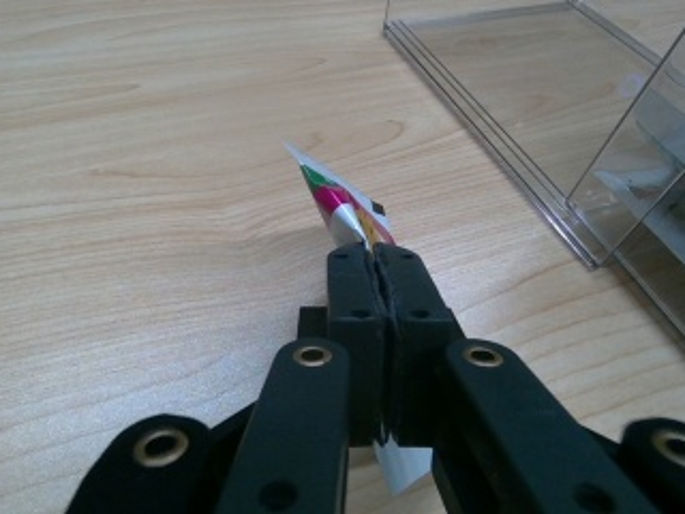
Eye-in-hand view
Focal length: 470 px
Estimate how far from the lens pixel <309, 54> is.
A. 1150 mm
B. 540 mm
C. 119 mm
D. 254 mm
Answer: D. 254 mm
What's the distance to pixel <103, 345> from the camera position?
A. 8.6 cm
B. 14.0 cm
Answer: B. 14.0 cm
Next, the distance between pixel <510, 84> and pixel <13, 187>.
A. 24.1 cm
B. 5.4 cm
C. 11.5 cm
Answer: A. 24.1 cm
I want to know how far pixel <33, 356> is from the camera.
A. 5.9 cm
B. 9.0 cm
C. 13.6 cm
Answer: C. 13.6 cm
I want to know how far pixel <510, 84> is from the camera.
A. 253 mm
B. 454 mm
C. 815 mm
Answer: A. 253 mm
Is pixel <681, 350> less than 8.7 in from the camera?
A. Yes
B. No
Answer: A. Yes
